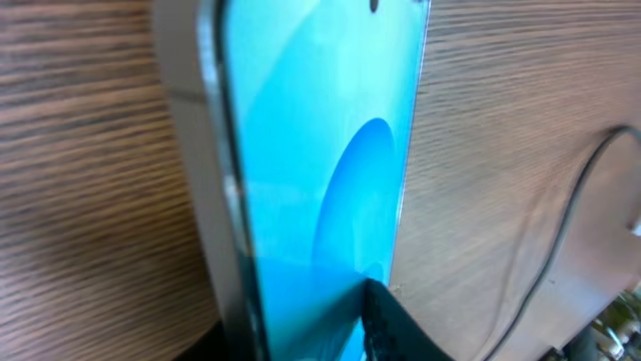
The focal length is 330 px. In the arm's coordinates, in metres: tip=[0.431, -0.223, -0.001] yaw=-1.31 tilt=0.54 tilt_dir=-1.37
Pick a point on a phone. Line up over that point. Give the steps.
Phone: at (290, 73)
Going straight down, the gripper lands at: (317, 296)
Gap right in the picture ≈ -0.010 m
Gap up in the picture ≈ 0.065 m
Picture right, in the arm's axes = (cos(yaw), sin(yaw)) = (cos(-1.31), sin(-1.31)) = (0.258, -0.966)
Picture up, in the arm's axes = (-sin(yaw), cos(yaw)) = (0.966, 0.258)
Move = gap right * picture right + gap up * picture up = -0.010 * (0.258, -0.966) + 0.065 * (0.966, 0.258) = (0.060, 0.026) m
Goal = tip + move = (0.431, -0.223) + (0.060, 0.026) = (0.491, -0.197) m
Distance to move = sqrt(0.060^2 + 0.026^2) = 0.065 m
Lined up before the move (within 0.02 m)? 0.065 >= 0.02, so no
